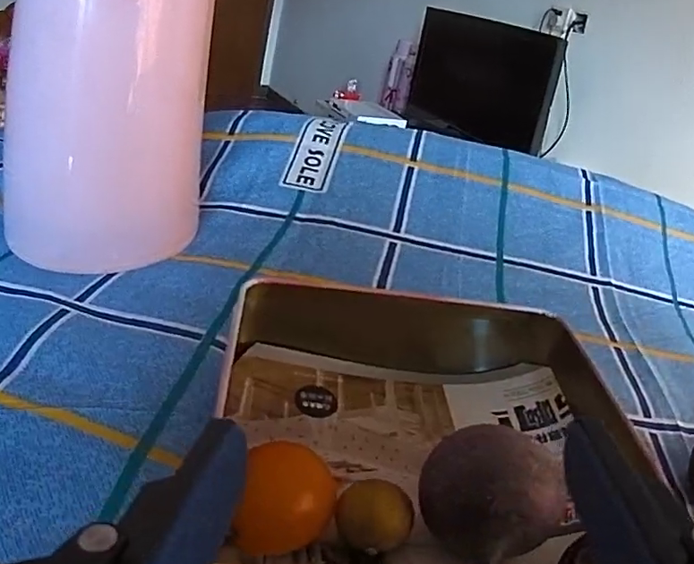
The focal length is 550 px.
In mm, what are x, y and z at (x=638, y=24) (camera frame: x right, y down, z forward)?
(853, -780, 1337)

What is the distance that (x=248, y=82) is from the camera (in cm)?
427.7

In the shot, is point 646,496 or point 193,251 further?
point 193,251

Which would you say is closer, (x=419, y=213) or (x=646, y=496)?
(x=646, y=496)

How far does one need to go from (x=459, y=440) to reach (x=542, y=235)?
280 mm

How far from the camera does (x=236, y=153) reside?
42.9cm

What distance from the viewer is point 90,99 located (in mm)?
257

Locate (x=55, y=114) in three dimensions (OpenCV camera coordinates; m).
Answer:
(-0.159, -0.089, 0.256)

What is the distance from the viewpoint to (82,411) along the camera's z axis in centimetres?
19.9

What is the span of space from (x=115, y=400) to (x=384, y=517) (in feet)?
0.397

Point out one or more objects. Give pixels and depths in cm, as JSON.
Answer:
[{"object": "pink tin tray", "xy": [391, 300], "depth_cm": 24.3}, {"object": "tall pink kettle", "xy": [105, 102], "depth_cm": 26.1}, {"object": "small yellow fruit", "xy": [375, 512], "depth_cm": 15.9}, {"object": "large purple fruit", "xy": [490, 493], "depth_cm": 15.1}]

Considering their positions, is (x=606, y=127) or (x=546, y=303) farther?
(x=606, y=127)

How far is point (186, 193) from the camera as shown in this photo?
0.335 metres

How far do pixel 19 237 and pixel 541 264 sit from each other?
14.10 inches

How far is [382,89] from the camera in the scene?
100.03 inches

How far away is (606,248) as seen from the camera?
406 mm

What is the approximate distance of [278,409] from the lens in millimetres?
226

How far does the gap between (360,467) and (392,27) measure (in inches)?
108.96
